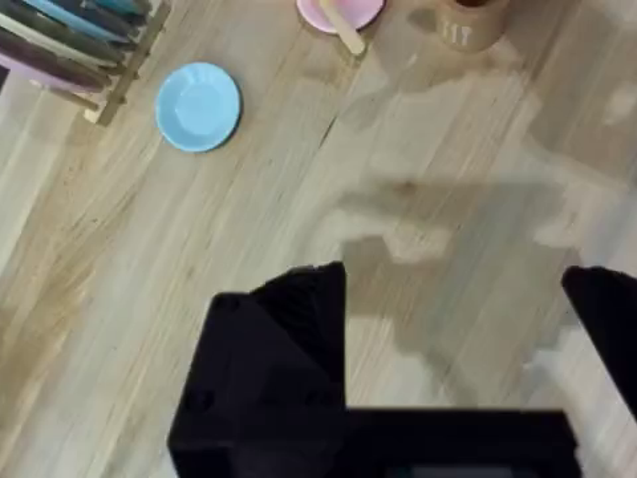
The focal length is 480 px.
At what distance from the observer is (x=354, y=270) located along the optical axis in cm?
40.7

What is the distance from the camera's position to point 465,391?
38.4 centimetres

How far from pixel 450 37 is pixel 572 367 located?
10.84 inches

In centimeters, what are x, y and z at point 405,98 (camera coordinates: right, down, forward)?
(7.3, -11.7, 40.3)

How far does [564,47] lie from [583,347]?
23.8cm

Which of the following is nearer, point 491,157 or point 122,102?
point 491,157

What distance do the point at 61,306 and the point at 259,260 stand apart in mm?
198

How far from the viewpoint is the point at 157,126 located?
0.452 metres

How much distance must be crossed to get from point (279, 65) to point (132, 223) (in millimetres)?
196

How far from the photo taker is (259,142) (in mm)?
430

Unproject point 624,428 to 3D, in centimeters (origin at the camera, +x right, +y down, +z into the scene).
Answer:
(23.5, 14.5, 35.7)

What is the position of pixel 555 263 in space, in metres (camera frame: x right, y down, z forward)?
(0.188, 0.019, 0.372)

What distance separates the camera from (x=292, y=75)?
0.426m

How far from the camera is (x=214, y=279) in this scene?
0.435 metres

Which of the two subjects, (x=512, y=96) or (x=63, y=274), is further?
(x=63, y=274)

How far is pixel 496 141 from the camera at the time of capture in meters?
0.386

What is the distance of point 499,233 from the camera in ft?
1.255

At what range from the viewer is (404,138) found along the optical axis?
0.402 metres

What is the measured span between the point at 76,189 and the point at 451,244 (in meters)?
0.349

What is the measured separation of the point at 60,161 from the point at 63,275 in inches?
4.25

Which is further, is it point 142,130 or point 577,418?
point 142,130
